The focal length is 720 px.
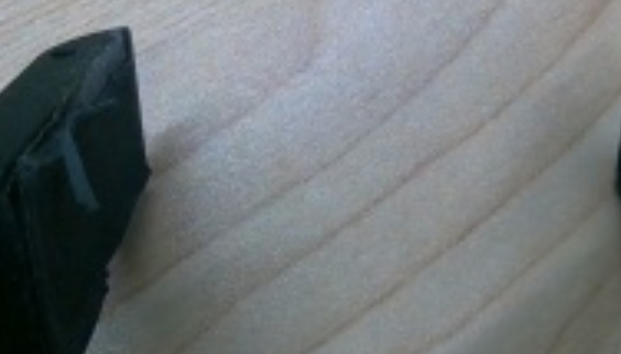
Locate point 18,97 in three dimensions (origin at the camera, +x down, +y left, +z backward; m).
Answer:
(-0.009, 0.031, -0.077)

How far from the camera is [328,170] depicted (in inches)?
4.27

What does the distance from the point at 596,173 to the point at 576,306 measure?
0.020 meters

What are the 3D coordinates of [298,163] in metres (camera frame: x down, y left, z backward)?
(-0.002, 0.002, -0.109)

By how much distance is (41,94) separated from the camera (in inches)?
3.05

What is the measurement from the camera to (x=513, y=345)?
99mm

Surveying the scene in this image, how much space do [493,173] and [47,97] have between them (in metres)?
0.064

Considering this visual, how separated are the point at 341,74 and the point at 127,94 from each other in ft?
0.120

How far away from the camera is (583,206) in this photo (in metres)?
0.105

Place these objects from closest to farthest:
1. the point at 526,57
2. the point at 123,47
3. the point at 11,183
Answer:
the point at 11,183 < the point at 123,47 < the point at 526,57

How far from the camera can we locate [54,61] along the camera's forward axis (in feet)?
0.281

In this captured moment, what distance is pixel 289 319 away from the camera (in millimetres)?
102

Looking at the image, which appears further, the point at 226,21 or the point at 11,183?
the point at 226,21

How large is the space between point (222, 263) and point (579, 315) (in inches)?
1.98

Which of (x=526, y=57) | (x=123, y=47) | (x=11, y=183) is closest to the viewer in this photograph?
(x=11, y=183)

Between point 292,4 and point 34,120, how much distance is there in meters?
0.056

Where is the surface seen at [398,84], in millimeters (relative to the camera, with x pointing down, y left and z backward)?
(-15, -14, -113)

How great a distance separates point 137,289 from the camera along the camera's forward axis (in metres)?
0.104

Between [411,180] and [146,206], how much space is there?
0.039m

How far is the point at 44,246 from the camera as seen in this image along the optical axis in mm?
71

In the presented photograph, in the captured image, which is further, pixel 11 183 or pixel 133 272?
pixel 133 272

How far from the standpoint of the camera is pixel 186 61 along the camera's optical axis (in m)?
0.115
